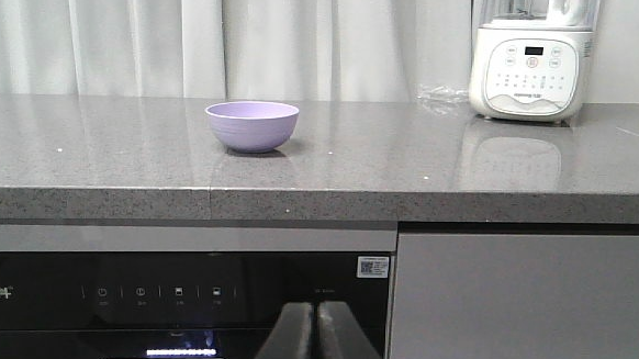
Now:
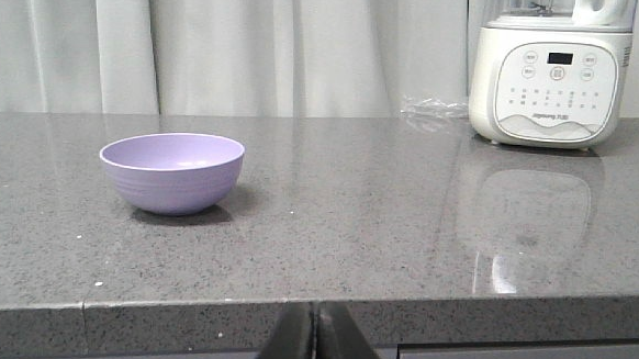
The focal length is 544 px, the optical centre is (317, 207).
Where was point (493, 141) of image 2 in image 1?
[486, 116]
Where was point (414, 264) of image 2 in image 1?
[409, 177]
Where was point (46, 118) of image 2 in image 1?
[141, 100]
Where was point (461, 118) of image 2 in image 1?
[467, 102]
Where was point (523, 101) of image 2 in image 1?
[506, 84]
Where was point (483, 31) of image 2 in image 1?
[478, 31]
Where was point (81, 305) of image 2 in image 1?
[209, 188]
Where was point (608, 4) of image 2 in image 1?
[572, 9]
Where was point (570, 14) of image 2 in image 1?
[545, 18]
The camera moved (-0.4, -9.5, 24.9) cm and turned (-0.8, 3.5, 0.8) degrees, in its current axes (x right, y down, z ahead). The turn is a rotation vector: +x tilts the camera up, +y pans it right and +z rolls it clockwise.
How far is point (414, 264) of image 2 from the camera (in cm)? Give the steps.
Same point in image 1: (409, 177)
Lens distortion: small
With the camera's turn undone = (409, 177) rotated by (0.8, -3.5, -0.8) degrees = (375, 169)
Parallax in y = 169 - 264 = -95 px
Pixels from centre = 169 - 207 = -38 px
Depth = (focal length × move down - pixels from centre × move ahead) / parallax = (544 × (-9.5) - (-38) × 24.9) / (-95) = (-5168 - (-946.2)) / (-95) = -4221.8 / (-95) = 44.4 cm
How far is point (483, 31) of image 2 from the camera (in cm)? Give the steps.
Same point in image 1: (478, 31)
Lens distortion: small
With the camera's turn undone = (478, 31) rotated by (0.8, -3.5, -0.8) degrees = (441, 23)
Parallax in x = 441 - 483 = -42 px
Pixels from centre = 441 - 317 = 124 px
Depth = (focal length × move right - pixels from centre × move ahead) / parallax = (544 × (-0.4) - 124 × 24.9) / (-42) = (-217.6 - 3087.6) / (-42) = -3305.2 / (-42) = 78.7 cm
